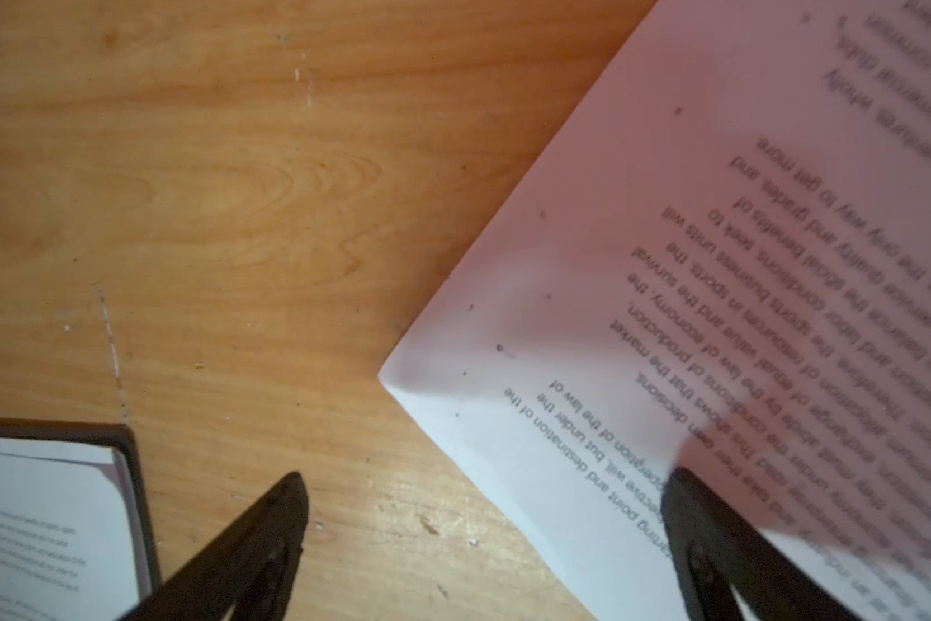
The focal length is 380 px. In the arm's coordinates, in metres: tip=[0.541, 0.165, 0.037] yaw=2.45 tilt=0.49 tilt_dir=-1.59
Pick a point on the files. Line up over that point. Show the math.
Files: pixel (778, 211)
Spot straight below the gripper: (502, 455)
Gap right in the image ≈ 0.064 m
Gap up in the image ≈ 0.064 m
Image right, in the arm's axes = (cos(yaw), sin(yaw)) = (cos(2.45), sin(2.45)) = (-0.770, 0.638)
Image up, in the arm's axes = (-sin(yaw), cos(yaw)) = (-0.638, -0.770)
Move = gap right * image right + gap up * image up = 0.064 * (-0.770, 0.638) + 0.064 * (-0.638, -0.770) = (-0.090, -0.008) m
New position = tip + move = (0.541, 0.165) + (-0.090, -0.008) = (0.451, 0.157) m
Distance to move = sqrt((-0.090)^2 + (-0.008)^2) = 0.090 m
Lined up already (within 0.02 m)? 0.090 >= 0.02, so no
